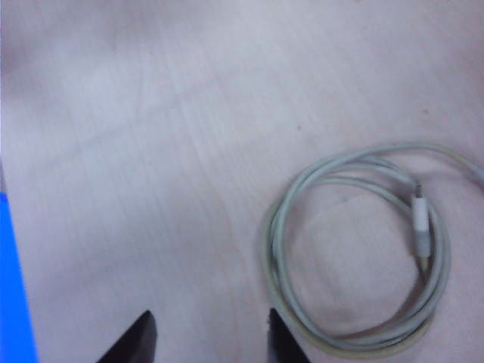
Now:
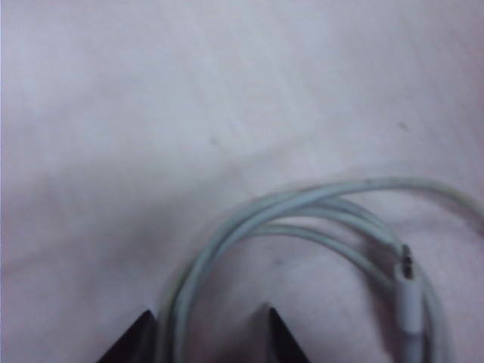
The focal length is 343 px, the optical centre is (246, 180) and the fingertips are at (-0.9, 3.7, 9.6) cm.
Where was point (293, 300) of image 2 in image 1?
[351, 223]
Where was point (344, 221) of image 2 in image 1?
[379, 172]
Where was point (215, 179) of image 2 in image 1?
[302, 151]
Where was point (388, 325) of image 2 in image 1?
[411, 239]
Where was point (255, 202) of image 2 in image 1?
[324, 159]
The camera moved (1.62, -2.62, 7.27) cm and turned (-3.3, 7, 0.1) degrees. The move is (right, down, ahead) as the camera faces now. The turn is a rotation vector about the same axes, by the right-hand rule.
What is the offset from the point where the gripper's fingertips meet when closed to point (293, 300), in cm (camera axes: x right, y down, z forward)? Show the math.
Same point in image 1: (351, 223)
Lens distortion: small
With the camera's turn undone = (351, 223) rotated by (3.3, -7, -0.1) degrees = (306, 202)
Parallax in y = 202 − 300 = -98 px
Pixels from centre = 202 − 180 = 22 px
Depth = (focal length × move down − pixels from centre × move ahead) / parallax = (343 × (-2.62) − 22 × 7.27) / (-98) = (-898.66 − 159.94) / (-98) = -1058.6 / (-98) = 10.8 cm
Right of the camera = (x − centre x) × depth / focal length = (293 − 246) × 10.8 / 343 = 1.5 cm
Down from the camera = (y − centre y) × depth / focal length = (300 − 180) × 10.8 / 343 = 3.8 cm
Offset = (right, down, depth) − fingertips = (1.5, 3.8, 10.8) − (-0.9, 3.7, 9.6) = (2.4, 0.1, 1.2) cm
Between the fingers? maybe
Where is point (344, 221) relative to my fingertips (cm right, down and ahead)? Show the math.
Same point in image 1: (379, 172)
Lens distortion: small
With the camera's turn undone = (379, 172) rotated by (3.3, -7, -0.1) degrees = (333, 153)
Parallax in y = 153 − 221 = -68 px
Pixels from centre = 153 − 180 = -27 px
Depth = (focal length × move down − pixels from centre × move ahead) / parallax = (343 × (-2.62) − (-27) × 7.27) / (-68) = (-898.66 − (-196.29)) / (-68) = -702.37 / (-68) = 10.3 cm
Right of the camera = (x − centre x) × depth / focal length = (344 − 246) × 10.3 / 343 = 2.9 cm
Down from the camera = (y − centre y) × depth / focal length = (221 − 180) × 10.3 / 343 = 1.2 cm
Offset = (right, down, depth) − fingertips = (2.9, 1.2, 10.3) − (-0.9, 3.7, 9.6) = (3.8, -2.5, 0.7) cm
Between the fingers? no
